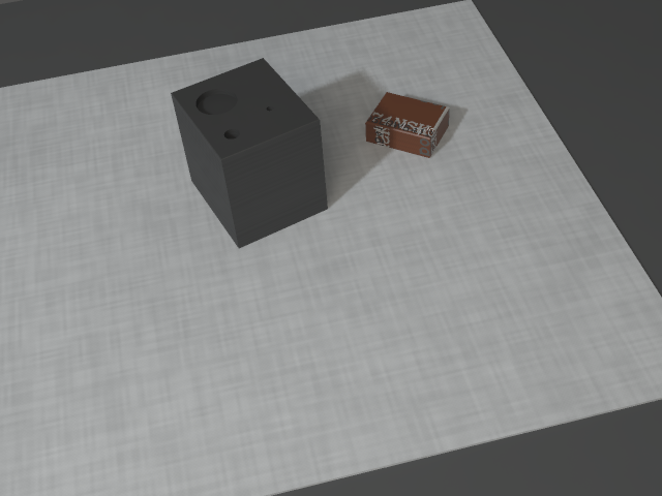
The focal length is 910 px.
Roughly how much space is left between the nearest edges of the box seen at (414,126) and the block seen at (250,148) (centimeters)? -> Approx. 6 cm
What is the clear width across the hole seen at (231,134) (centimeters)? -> Approx. 1 cm
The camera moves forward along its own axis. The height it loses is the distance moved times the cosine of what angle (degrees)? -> Approx. 43°
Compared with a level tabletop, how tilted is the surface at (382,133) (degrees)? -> Approx. 90°
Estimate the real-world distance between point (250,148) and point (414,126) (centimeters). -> Approx. 15 cm
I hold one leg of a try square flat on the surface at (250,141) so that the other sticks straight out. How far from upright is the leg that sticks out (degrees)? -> Approx. 2°
